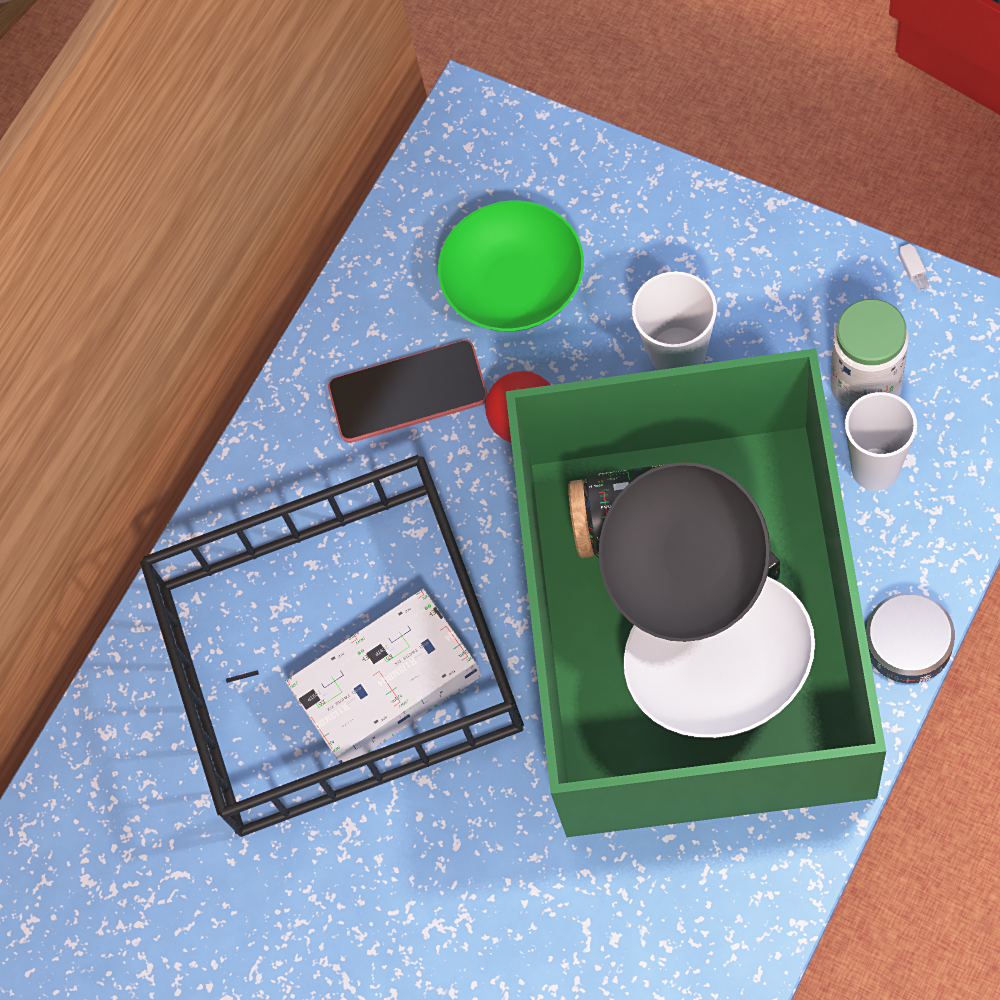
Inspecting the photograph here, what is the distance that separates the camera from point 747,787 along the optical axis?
1991 millimetres

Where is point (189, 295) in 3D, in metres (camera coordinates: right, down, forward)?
(-0.318, -0.210, 2.228)

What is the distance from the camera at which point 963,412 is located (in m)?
2.217

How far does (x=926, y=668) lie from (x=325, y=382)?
27.48 inches

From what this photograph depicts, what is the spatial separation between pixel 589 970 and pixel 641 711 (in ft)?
0.842

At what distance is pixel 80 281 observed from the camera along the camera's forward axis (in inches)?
79.16

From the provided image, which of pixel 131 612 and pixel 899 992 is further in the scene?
pixel 899 992

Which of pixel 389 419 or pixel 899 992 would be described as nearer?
pixel 389 419

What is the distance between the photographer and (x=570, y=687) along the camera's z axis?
2.151 meters

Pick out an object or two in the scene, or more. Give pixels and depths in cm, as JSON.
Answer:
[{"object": "cup", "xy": [675, 319], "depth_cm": 227.2}, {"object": "phone", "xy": [407, 391], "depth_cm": 228.7}]

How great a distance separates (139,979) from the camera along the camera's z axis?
2.093 meters

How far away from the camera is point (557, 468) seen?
2.241 m

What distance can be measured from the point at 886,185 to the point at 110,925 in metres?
1.782

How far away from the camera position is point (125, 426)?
221.9 cm

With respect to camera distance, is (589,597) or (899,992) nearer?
(589,597)

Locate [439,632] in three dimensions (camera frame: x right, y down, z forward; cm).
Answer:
(-6.0, 13.1, 214.1)

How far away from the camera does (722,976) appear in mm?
2032
